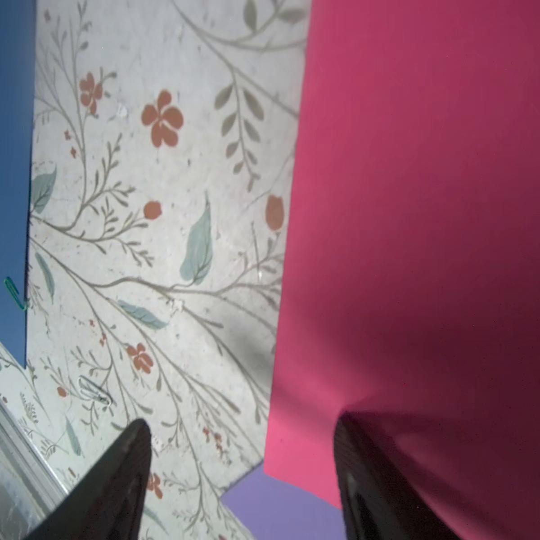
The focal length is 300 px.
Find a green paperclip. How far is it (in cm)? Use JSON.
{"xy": [8, 282], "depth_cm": 18.3}
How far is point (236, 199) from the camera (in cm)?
9.3
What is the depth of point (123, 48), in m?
0.100
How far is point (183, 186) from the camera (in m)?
0.102
